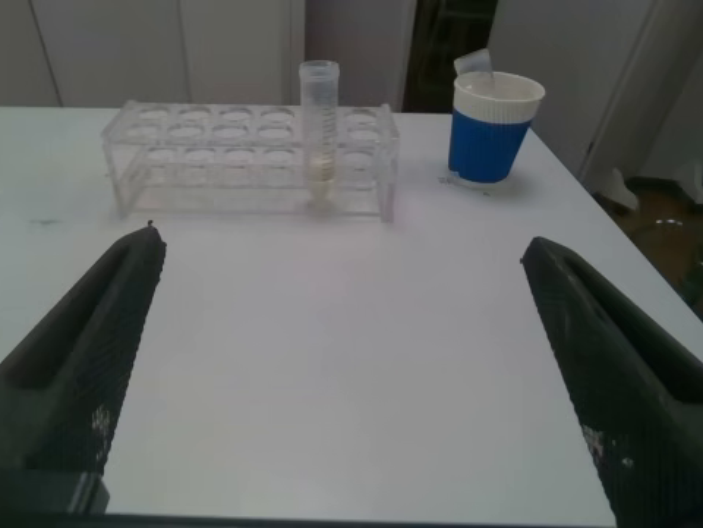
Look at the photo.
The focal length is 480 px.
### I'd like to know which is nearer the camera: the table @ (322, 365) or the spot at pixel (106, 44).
The table @ (322, 365)

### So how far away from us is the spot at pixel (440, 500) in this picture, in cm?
23.5 centimetres

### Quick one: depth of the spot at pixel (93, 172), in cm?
45.4 centimetres

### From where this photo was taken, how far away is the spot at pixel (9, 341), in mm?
284 millimetres

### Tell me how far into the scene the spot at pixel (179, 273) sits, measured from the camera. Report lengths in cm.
34.6 centimetres

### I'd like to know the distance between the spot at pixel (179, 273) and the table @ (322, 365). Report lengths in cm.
13.6 centimetres

